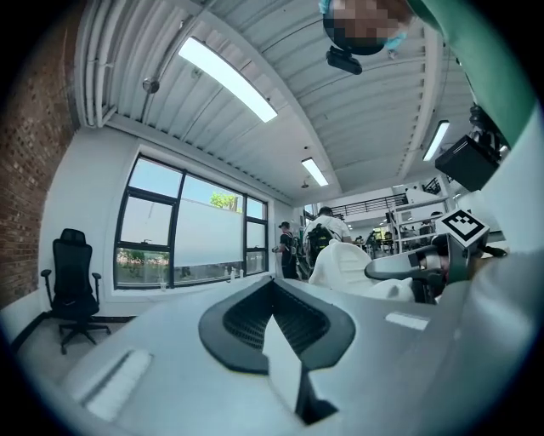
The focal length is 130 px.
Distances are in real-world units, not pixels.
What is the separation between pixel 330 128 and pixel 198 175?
2.595 metres

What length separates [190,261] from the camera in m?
2.006

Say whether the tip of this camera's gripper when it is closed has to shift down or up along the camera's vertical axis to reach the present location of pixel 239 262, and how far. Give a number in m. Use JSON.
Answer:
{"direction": "down", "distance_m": 1.057}

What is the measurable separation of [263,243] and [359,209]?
3513 millimetres

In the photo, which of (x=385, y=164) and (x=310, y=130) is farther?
(x=385, y=164)

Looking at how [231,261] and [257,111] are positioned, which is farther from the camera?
[231,261]

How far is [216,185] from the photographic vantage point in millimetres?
2661

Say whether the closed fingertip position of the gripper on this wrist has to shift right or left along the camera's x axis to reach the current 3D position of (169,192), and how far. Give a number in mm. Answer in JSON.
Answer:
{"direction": "left", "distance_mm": 1801}

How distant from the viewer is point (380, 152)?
207.5cm

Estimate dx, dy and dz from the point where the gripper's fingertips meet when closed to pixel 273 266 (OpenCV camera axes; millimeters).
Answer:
(49, 1340, 3198)

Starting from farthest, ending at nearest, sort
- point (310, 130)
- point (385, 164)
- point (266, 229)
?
1. point (266, 229)
2. point (385, 164)
3. point (310, 130)

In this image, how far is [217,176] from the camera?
2470 mm

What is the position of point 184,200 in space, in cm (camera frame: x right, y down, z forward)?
(-161.3, -26.5, 208.1)

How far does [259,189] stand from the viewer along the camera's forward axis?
3.258 metres

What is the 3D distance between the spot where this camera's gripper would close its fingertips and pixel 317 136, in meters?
2.140

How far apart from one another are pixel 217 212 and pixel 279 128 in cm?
201.6

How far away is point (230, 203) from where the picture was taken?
2908mm

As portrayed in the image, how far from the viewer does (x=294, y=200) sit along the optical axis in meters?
4.466

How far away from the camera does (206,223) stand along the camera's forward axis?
93.88 inches

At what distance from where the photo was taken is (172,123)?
4.687 ft

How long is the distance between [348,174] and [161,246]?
13.807 ft

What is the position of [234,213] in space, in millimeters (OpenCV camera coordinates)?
(-875, -37, 2939)

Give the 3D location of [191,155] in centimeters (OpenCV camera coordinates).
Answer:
(-141.2, -105.7, 192.6)

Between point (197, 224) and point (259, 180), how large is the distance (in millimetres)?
1898

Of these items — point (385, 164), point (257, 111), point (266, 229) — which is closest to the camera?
point (257, 111)

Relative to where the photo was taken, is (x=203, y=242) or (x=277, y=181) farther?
(x=277, y=181)

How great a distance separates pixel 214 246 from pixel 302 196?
3.166m
